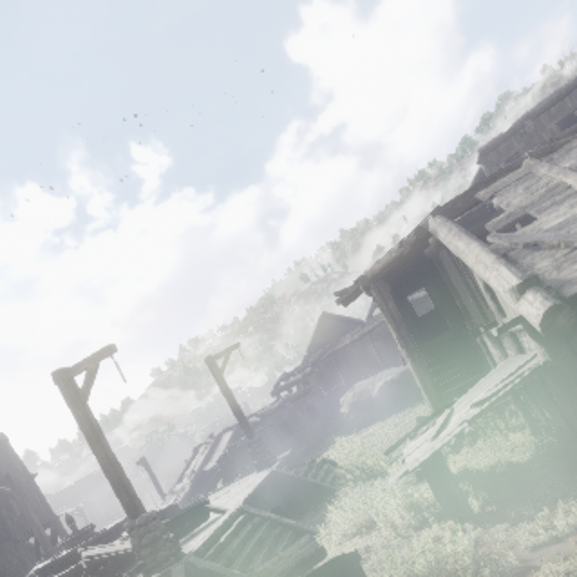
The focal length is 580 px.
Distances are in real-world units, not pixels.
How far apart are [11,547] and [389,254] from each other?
26449mm

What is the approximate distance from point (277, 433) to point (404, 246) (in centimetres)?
2073

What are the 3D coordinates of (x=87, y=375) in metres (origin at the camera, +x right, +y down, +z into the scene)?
(-4.26, 1.93, 12.17)

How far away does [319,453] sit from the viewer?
29.5m

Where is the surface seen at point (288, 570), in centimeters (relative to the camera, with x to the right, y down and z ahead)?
(0, 461, 877)

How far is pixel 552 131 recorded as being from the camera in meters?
24.4

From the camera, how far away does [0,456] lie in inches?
1232

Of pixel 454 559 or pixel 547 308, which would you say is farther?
pixel 547 308

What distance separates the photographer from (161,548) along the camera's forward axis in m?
11.3

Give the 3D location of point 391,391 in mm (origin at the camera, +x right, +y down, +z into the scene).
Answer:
(5378, 5559, 29537)

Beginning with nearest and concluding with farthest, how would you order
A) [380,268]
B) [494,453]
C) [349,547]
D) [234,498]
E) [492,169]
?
[349,547] → [494,453] → [380,268] → [234,498] → [492,169]

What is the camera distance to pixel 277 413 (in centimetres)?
3395

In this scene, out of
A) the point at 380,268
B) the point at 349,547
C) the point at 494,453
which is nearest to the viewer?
the point at 349,547

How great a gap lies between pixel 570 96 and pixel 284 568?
22073 millimetres

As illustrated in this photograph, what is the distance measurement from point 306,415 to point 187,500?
8839 mm

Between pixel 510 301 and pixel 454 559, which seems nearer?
pixel 454 559

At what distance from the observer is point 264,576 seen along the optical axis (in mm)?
8741

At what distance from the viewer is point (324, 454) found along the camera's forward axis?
27.1 metres

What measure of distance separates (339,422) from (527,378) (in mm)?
26860

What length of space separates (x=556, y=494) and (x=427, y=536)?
2247 millimetres

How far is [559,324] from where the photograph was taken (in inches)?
356

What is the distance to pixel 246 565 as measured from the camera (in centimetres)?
1138

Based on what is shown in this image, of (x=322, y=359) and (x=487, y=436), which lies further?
(x=322, y=359)
